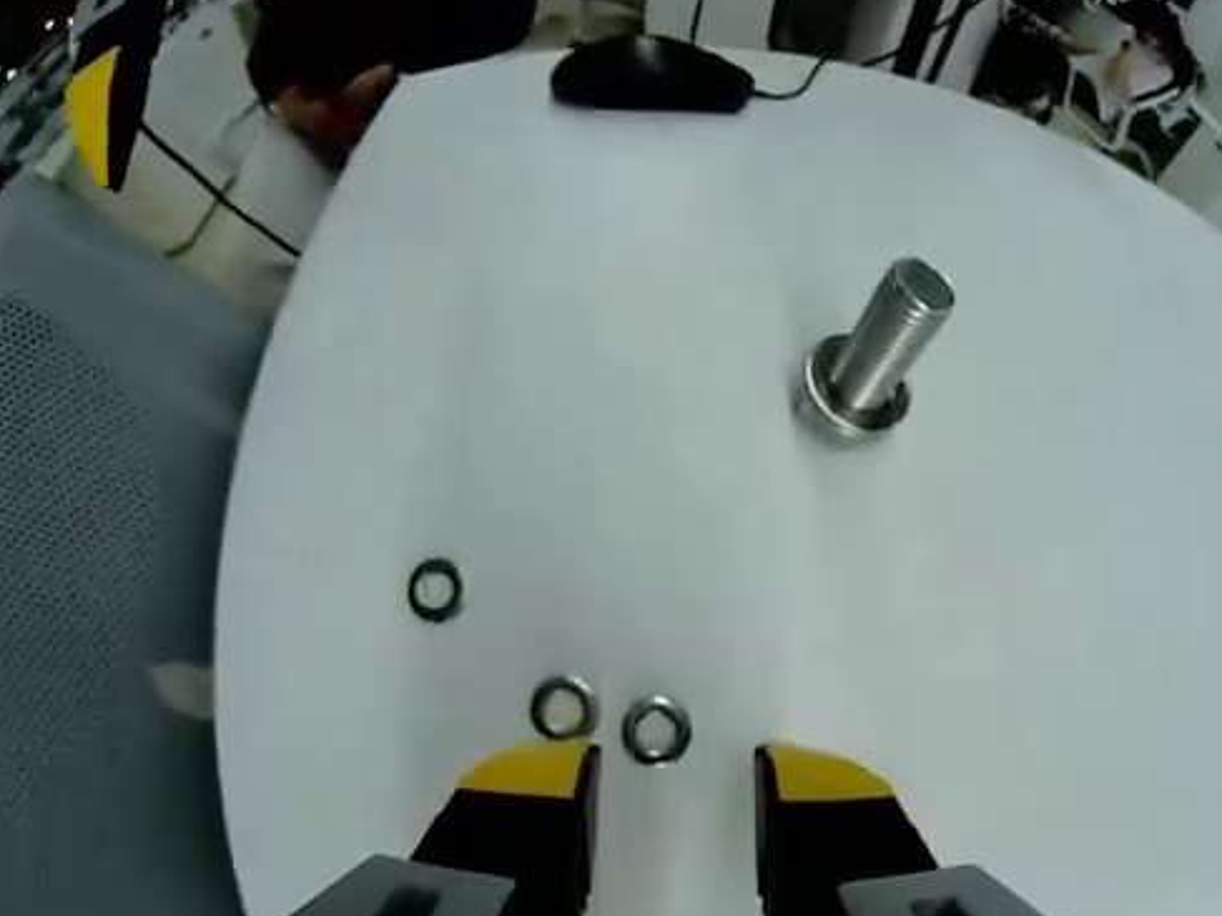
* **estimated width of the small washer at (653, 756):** 1.9 cm.
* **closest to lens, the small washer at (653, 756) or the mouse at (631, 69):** The small washer.
